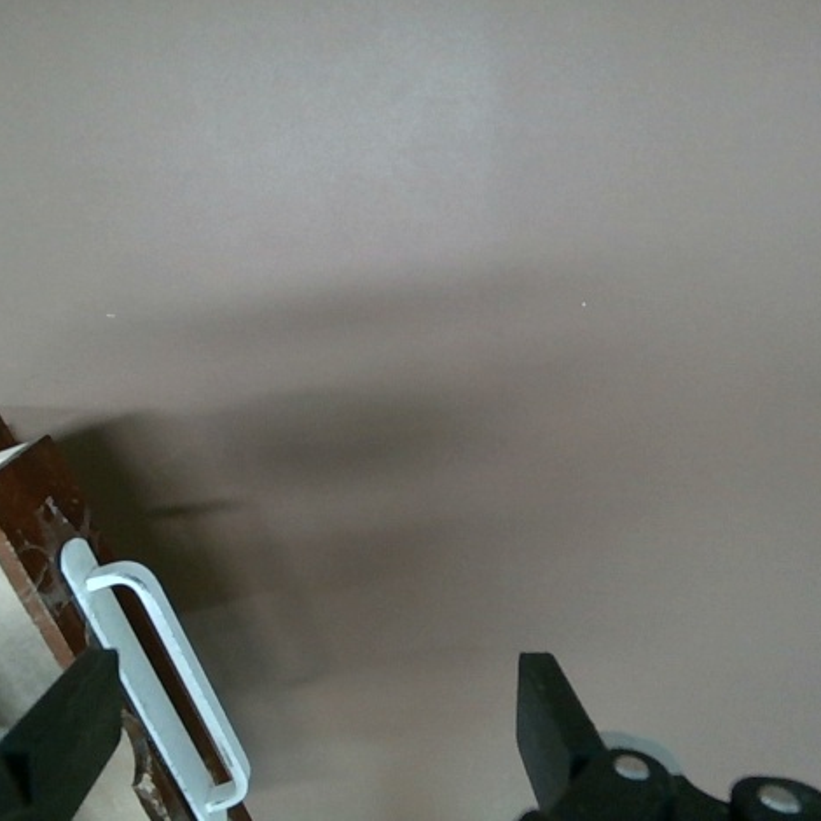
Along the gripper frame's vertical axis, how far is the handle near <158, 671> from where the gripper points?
Down 15.1 centimetres

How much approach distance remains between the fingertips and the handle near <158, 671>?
23.8 centimetres

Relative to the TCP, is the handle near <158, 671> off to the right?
No

